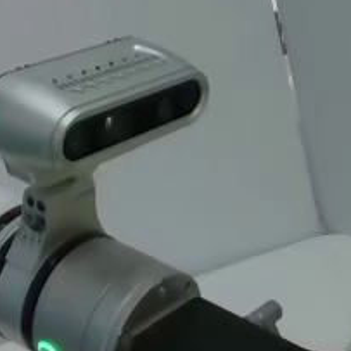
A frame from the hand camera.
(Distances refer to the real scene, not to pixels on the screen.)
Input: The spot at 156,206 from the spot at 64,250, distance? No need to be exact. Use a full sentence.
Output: Between the spot at 156,206 and the spot at 64,250, the distance is 54 cm.
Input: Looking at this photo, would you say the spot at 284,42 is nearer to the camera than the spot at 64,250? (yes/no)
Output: No
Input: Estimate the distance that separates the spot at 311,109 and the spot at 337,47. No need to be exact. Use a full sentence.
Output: The vector from the spot at 311,109 to the spot at 337,47 has a length of 9 cm.
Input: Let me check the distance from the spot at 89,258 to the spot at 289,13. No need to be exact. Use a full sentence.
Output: Going straight from the spot at 89,258 to the spot at 289,13 covers 61 cm.
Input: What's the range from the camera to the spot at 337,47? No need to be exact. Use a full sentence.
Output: The distance from the camera to the spot at 337,47 comes out to 93 cm.
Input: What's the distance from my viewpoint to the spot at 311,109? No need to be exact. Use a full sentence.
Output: In camera coordinates, the spot at 311,109 has a depth of 100 cm.
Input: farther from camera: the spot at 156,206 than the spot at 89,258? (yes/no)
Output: Yes
